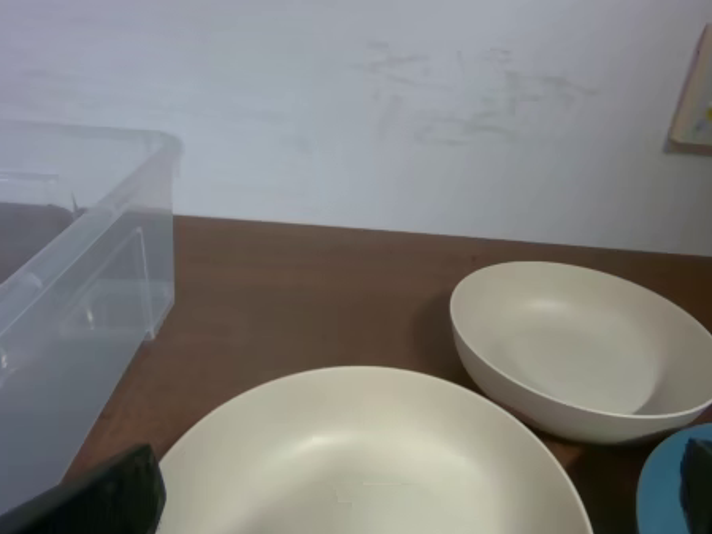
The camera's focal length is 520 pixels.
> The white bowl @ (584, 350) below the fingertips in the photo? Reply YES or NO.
NO.
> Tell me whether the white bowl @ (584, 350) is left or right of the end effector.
Right.
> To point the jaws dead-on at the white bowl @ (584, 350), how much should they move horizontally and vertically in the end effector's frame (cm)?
14.8cm to the right / 16.5cm down.
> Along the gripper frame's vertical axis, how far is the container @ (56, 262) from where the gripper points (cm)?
2.1cm down.
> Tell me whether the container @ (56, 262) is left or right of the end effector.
Left.
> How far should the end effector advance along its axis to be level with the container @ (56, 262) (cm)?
~15.2cm.
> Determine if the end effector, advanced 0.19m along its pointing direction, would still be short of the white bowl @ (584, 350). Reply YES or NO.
YES.
